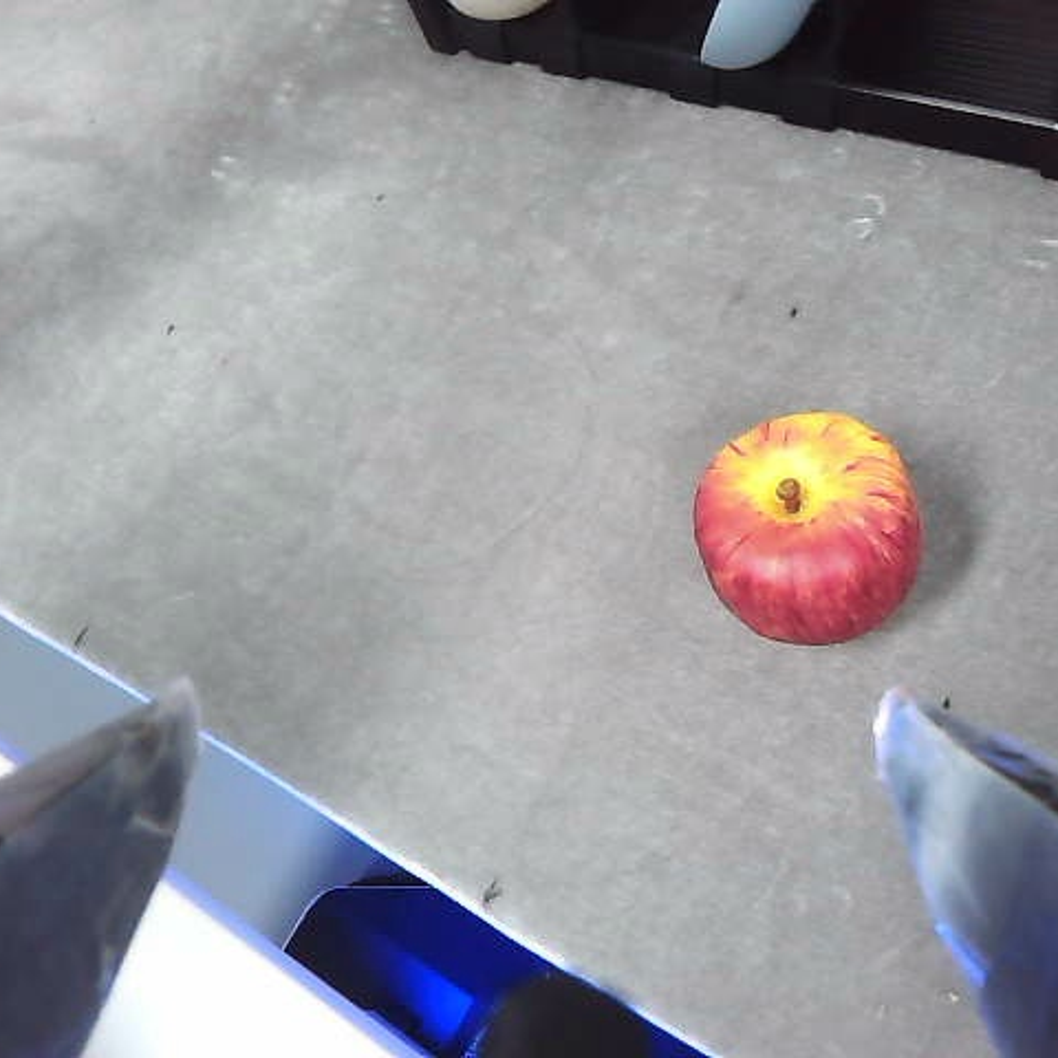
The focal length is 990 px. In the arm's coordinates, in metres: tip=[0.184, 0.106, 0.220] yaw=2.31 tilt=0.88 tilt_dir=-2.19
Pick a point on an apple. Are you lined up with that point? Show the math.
Apple: pixel (807, 525)
Where the gripper would land if it went straight down: (705, 912)
Error right in the picture ≈ 0.044 m
Error up in the picture ≈ 0.100 m
Picture right, in the arm's axes = (cos(yaw), sin(yaw)) = (cos(2.31), sin(2.31)) = (-0.674, 0.739)
Picture up, in the arm's axes = (-sin(yaw), cos(yaw)) = (-0.739, -0.674)
Move = error right * picture right + error up * picture up = 0.044 * (-0.674, 0.739) + 0.100 * (-0.739, -0.674) = (-0.104, -0.035) m
New position = tip + move = (0.184, 0.106) + (-0.104, -0.035) = (0.080, 0.071) m
Length of the move = sqrt((-0.104)^2 + (-0.035)^2) = 0.110 m
Lined up (within 0.02 m)? 0.110 >= 0.02, so no
